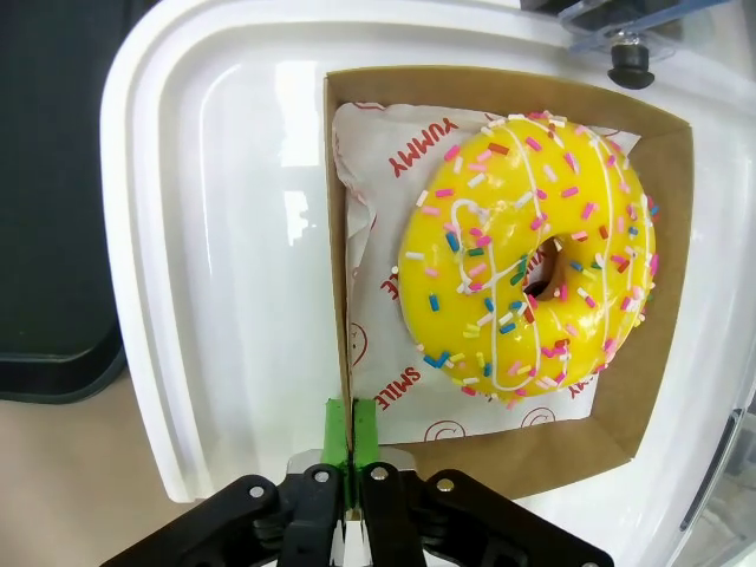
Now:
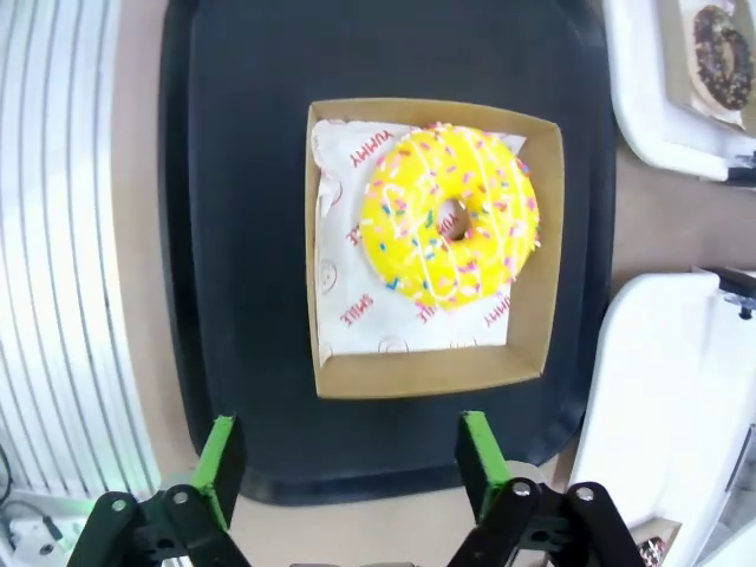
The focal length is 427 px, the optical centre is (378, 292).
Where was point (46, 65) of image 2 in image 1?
out of view
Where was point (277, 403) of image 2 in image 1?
out of view
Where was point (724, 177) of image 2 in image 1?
out of view
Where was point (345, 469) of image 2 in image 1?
out of view
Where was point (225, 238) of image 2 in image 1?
out of view
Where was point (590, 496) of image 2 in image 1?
on the gripper
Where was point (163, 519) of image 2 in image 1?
on the gripper
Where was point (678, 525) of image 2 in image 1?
out of view
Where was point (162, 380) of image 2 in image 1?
out of view
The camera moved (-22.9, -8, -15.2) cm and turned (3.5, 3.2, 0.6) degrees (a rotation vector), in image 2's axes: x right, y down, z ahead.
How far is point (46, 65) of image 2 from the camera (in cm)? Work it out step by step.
Match in image 1: out of view, so can't triangulate
Estimated depth ≈ 24.2 cm
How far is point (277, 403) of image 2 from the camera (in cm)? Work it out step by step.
Match in image 1: out of view, so can't triangulate
Estimated depth ≈ 24.3 cm
